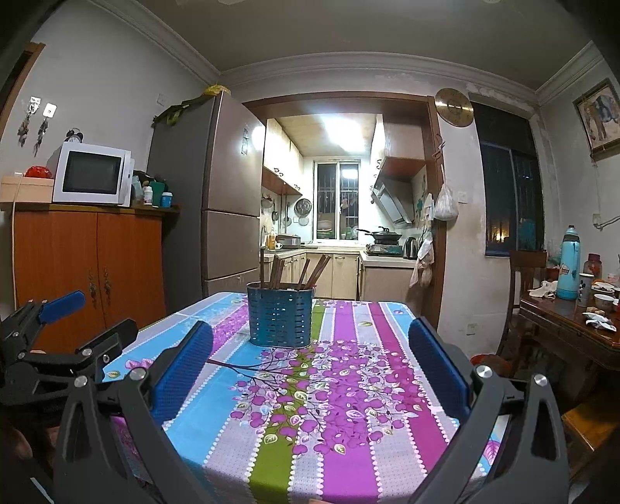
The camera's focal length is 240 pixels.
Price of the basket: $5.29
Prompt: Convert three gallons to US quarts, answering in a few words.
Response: 12 quarts

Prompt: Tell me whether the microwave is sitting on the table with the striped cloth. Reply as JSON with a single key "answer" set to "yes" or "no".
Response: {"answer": "no"}

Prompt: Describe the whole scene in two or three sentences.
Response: A table with a colourful striped, floral cloth stands in the foreground, with a blue slotted basket holding brown sticks or utensils on it. Behind it, a wide opening leads to a lit kitchen with pale cabinets and a window. A tall fridge and a microwave on a wooden cabinet are on the left, and a dark wooden table with bottles is on the right.

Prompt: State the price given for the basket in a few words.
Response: $5.29

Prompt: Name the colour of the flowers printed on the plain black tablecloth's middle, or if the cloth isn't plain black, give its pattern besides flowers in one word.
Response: Striped

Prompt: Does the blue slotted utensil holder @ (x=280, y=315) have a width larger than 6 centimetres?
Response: Yes.

